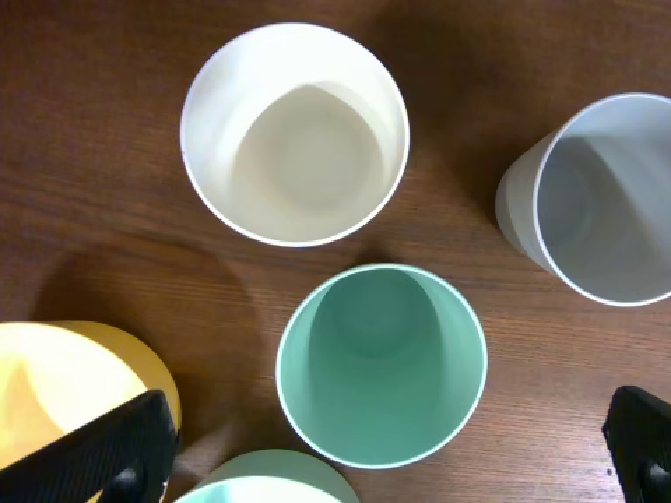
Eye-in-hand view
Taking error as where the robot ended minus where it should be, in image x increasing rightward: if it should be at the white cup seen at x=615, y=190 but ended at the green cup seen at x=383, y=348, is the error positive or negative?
negative
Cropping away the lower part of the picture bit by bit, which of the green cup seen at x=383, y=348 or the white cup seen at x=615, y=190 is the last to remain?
the white cup
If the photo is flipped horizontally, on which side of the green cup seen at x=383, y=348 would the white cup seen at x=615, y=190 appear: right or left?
left
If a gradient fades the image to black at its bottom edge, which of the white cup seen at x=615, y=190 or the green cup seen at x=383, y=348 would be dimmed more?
the green cup
